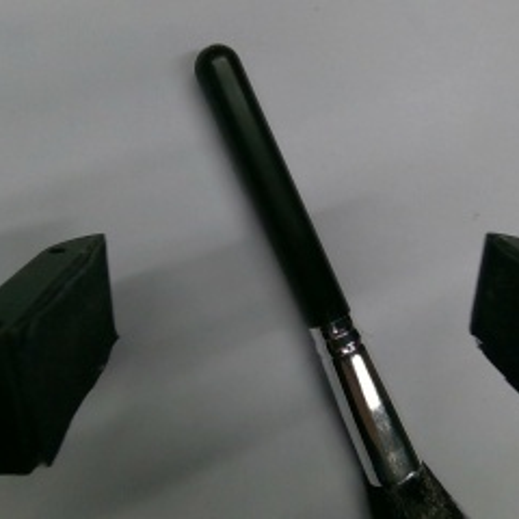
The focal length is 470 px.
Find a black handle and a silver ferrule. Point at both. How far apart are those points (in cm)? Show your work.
Black handle: at (221, 70), depth ≈ 11.4 cm
Silver ferrule: at (390, 459), depth ≈ 12.0 cm
Difference in the image plane ≈ 10.7 cm
Depth difference = 12.0 - 11.4 = 0.6 cm
Distance = √(difference in the image plane² + depth difference²) = √(10.7² + 0.6²) = 10.7 cm
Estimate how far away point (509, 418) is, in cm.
14.4
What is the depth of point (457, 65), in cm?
14.5
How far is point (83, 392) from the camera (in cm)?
8.2
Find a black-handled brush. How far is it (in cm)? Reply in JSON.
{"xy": [407, 494], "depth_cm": 12.0}
